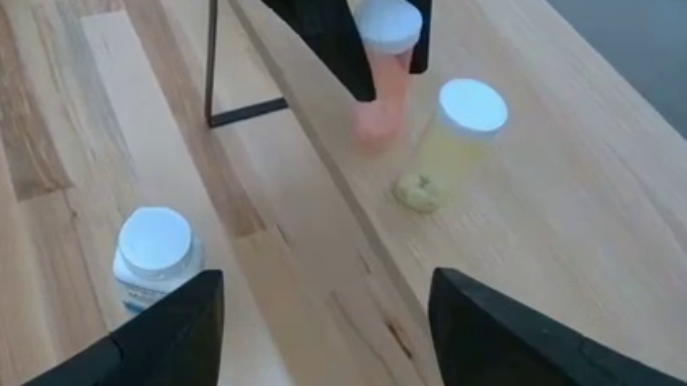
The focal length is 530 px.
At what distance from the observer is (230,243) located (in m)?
0.385

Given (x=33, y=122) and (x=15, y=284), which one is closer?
(x=15, y=284)

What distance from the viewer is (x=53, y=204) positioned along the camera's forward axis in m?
0.369

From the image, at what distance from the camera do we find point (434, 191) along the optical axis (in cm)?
24.6

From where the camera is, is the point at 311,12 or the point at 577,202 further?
the point at 577,202

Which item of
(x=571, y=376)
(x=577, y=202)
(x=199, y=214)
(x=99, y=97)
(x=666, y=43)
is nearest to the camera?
(x=571, y=376)

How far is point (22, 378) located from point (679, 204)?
380mm

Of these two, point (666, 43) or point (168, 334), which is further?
point (666, 43)

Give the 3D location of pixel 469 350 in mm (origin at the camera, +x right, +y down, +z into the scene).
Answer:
(21, 26, 91)

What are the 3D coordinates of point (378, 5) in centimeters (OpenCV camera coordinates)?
(1.3, -7.4, 21.7)

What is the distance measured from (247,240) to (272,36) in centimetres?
15.5

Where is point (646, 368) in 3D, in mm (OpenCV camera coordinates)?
(38, 22, 71)

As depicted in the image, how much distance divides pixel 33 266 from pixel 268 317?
0.538ft

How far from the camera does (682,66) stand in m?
2.054

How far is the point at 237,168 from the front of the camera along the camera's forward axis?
0.424m

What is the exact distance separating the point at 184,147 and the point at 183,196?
48 mm

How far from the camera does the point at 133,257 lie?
27.6 cm

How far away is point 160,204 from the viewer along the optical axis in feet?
1.277

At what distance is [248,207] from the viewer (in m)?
0.406

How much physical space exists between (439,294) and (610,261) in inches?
7.41

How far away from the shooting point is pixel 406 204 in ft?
0.833

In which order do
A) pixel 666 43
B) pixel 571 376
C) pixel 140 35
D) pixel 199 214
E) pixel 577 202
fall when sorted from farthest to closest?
pixel 666 43 → pixel 140 35 → pixel 199 214 → pixel 577 202 → pixel 571 376

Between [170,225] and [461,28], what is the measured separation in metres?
0.211
